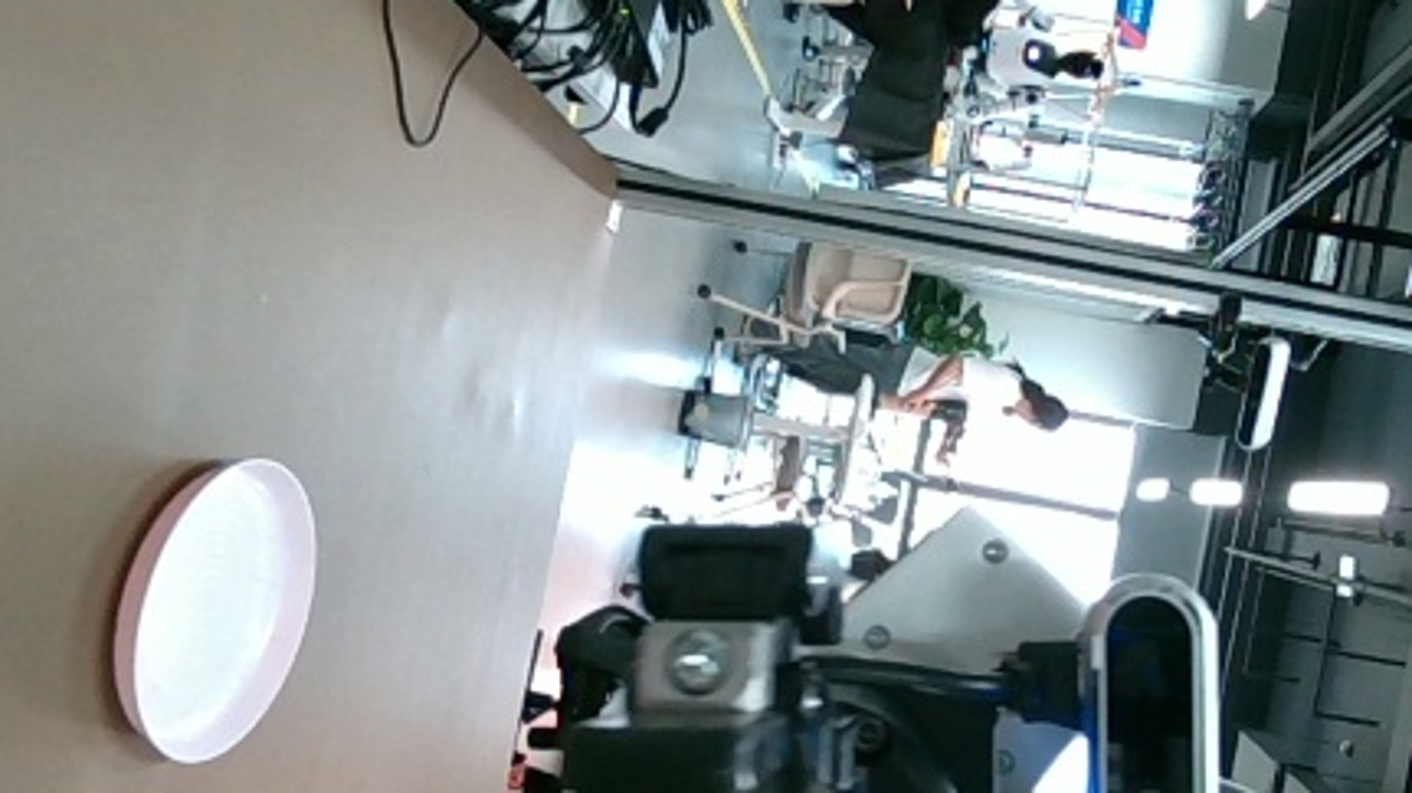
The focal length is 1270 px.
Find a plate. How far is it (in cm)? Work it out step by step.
Position in the image: (217, 591)
Edge pixels: (164, 756), (263, 460)
Size in the image = sqrt((263 - 164)**2 + (756 - 460)**2) = 312 px
Real size ~ 18.1 cm
Depth = focal length * real size / size in the image = 1270 * 18.1 / 312 = 73.7 cm
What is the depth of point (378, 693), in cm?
104.5
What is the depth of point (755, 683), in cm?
16.4
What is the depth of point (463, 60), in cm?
97.5
